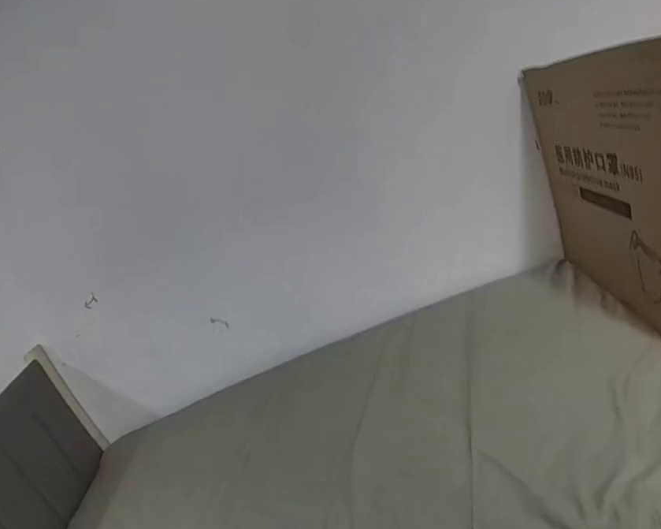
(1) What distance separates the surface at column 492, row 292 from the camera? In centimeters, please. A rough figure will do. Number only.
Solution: 105
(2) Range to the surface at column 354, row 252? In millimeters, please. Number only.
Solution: 1145
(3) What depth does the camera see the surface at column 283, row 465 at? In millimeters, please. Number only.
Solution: 763
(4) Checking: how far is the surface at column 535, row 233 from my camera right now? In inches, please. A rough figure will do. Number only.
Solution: 43
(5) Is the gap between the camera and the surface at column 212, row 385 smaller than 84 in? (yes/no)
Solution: yes
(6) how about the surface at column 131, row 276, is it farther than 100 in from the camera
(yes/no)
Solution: no
